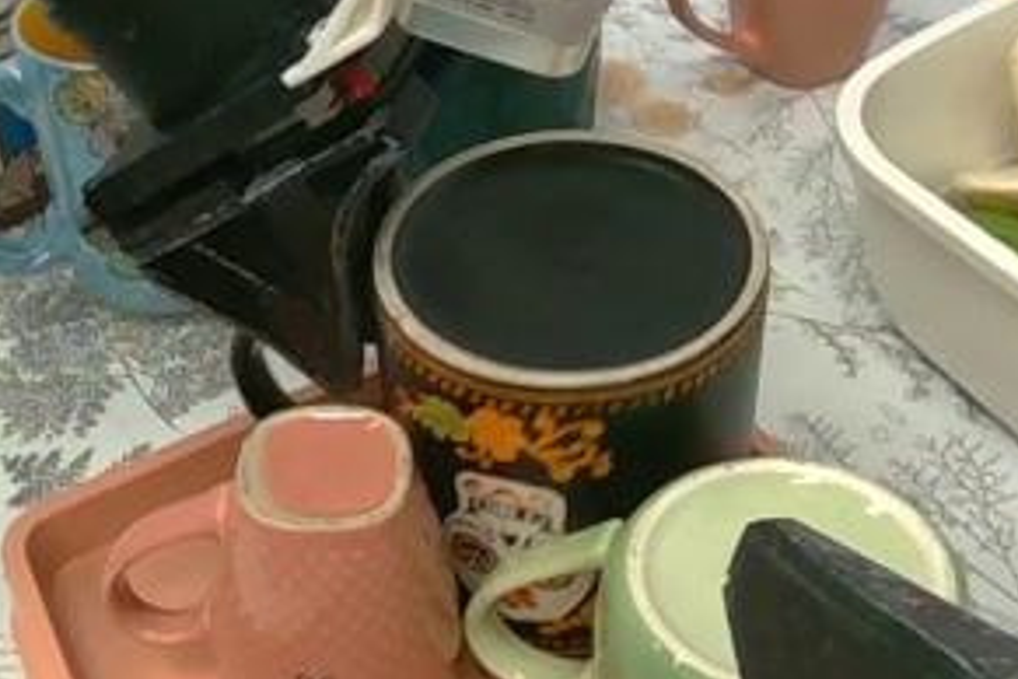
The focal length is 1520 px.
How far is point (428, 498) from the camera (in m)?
0.381
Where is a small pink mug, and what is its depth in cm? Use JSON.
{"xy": [330, 596], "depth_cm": 37.1}
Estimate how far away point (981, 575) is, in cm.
46.3
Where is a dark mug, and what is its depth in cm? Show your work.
Location: (568, 369)
Edge pixels: (390, 411), (761, 230)
Size in the image = √((761 − 390)² + (411 − 230)²) = 413 px
True size ≈ 10.7 cm
Depth = focal length × true size ÷ size in the image = 1520 × 10.7 ÷ 413 = 39.4 cm
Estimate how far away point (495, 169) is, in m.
0.426
